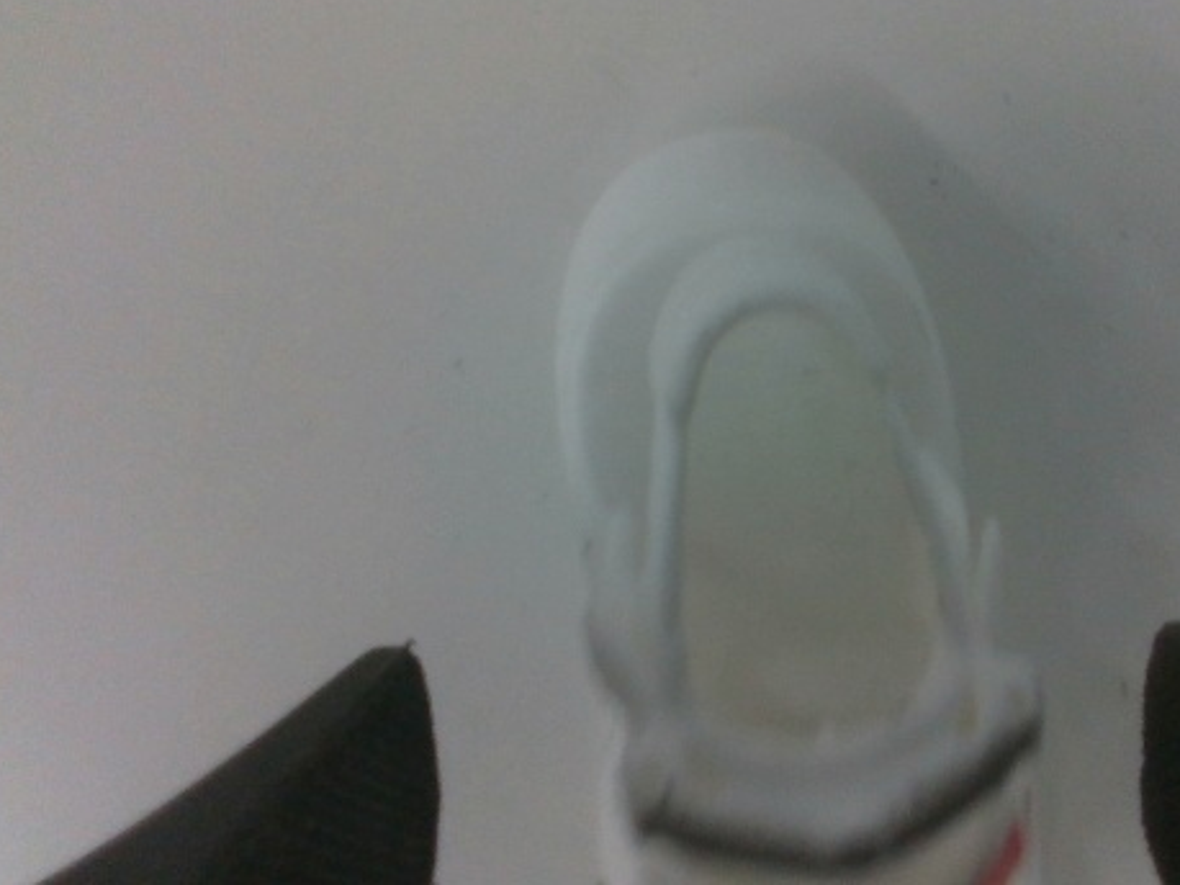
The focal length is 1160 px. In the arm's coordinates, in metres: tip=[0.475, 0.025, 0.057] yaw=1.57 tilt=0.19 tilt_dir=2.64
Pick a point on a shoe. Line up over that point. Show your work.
Shoe: at (780, 526)
Where the gripper would land: (756, 551)
Gap right in the picture ≈ 0.003 m
Gap up in the picture ≈ 0.003 m
Picture right, in the arm's axes = (cos(yaw), sin(yaw)) = (cos(1.57), sin(1.57)) = (0.001, 1.000)
Picture up, in the arm's axes = (-sin(yaw), cos(yaw)) = (-1.000, 0.001)
Move = gap right * picture right + gap up * picture up = 0.003 * (0.001, 1.000) + 0.003 * (-1.000, 0.001) = (-0.003, 0.003) m
Target = tip + move = (0.475, 0.025) + (-0.003, 0.003) = (0.472, 0.028) m
Length of the move = sqrt((-0.003)^2 + 0.003^2) = 0.004 m
Already lined up (within 0.02 m)? 0.004 < 0.02, so yes
